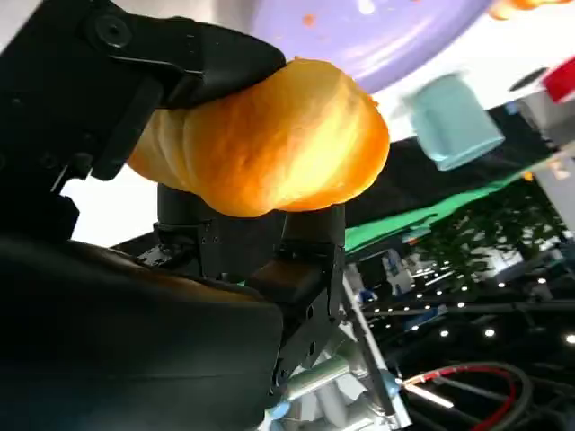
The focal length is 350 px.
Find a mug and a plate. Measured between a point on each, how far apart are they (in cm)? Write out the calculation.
Mug: at (454, 121), depth: about 40.4 cm
Plate: at (377, 27), depth: about 26.4 cm
Offset across the image: about 12.8 cm
Depth offset = 40.4 - 26.4 = 14.0 cm
Straight-line distance = sqrt(offset across the image^2 + depth offset^2) = sqrt(12.8^2 + 14.0^2) = 19.0 cm
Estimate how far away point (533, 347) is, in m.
3.914
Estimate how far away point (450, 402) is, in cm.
409.2
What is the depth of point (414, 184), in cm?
86.8
